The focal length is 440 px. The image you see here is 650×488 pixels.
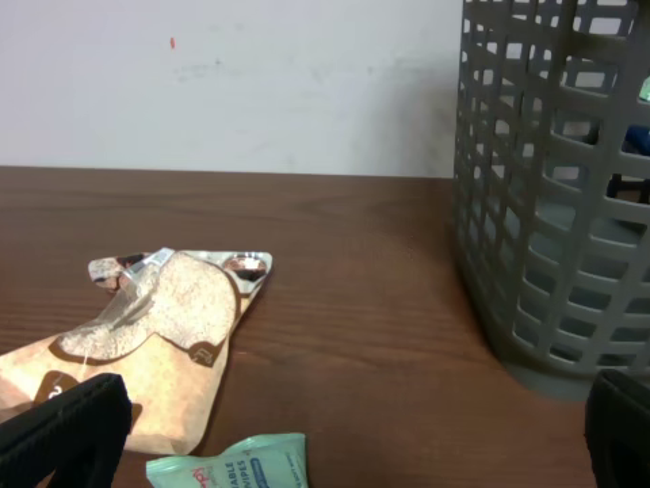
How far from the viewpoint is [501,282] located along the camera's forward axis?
11.62 inches

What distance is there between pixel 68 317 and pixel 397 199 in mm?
375

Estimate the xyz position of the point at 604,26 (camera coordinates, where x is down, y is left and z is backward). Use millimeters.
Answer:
(-206, -264, -405)

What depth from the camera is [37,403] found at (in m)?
0.273

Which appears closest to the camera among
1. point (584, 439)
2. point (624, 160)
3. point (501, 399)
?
point (584, 439)

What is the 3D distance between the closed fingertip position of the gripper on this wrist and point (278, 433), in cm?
20.3

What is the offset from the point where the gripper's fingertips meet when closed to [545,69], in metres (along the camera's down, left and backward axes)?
(-0.119, -0.106, -0.115)

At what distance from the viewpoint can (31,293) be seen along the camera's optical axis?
1.291 ft

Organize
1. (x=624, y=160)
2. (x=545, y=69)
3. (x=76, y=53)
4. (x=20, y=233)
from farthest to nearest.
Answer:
(x=76, y=53) > (x=20, y=233) > (x=545, y=69) > (x=624, y=160)

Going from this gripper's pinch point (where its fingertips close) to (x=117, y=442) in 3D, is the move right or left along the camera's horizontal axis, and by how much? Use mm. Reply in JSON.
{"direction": "left", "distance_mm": 47}

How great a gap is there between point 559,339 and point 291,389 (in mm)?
176

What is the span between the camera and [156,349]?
0.308 m

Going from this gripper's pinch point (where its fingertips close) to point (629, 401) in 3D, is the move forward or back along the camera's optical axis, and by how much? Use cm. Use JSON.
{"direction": "back", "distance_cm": 2.3}

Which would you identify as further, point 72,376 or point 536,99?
point 72,376

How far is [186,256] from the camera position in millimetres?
375

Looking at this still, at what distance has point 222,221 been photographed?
1.657ft

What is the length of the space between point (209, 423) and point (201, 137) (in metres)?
0.418

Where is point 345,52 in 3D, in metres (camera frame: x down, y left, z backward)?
(-0.230, -0.025, -0.527)

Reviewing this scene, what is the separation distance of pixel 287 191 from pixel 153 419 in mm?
353

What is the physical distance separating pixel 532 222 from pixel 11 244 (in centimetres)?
49.3

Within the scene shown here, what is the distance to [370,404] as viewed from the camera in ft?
0.966

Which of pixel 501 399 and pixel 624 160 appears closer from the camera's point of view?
pixel 624 160

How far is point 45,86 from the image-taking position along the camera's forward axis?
1.872 ft

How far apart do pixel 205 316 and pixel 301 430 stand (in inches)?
4.61

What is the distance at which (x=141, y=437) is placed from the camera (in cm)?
26.2

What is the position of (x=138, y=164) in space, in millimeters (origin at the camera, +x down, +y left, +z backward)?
(-111, 262, -624)
